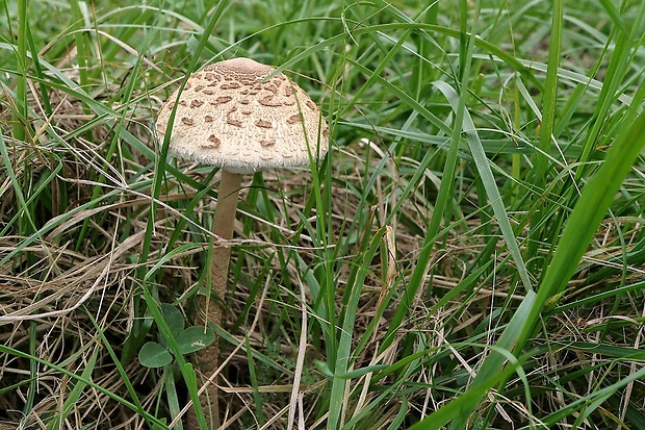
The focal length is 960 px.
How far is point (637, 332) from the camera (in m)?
0.499
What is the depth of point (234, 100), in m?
0.481
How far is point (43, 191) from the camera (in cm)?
55.6
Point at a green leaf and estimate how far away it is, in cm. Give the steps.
Position in the image: (195, 339)
Edge pixels: (177, 344), (214, 333)
Apparent size = sqrt((214 - 177)^2 + (344 - 333)^2) = 39 px
Real size ≈ 2.0 cm
Depth = focal length * real size / apparent size = 960 * 2.0 / 39 = 49.2 cm
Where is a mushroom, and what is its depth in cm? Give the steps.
Position in the image: (237, 146)
Edge pixels: (215, 421), (253, 61)
Apparent size = sqrt((253 - 215)^2 + (421 - 61)^2) = 362 px
Real size ≈ 18.1 cm
Depth = focal length * real size / apparent size = 960 * 18.1 / 362 = 48.0 cm
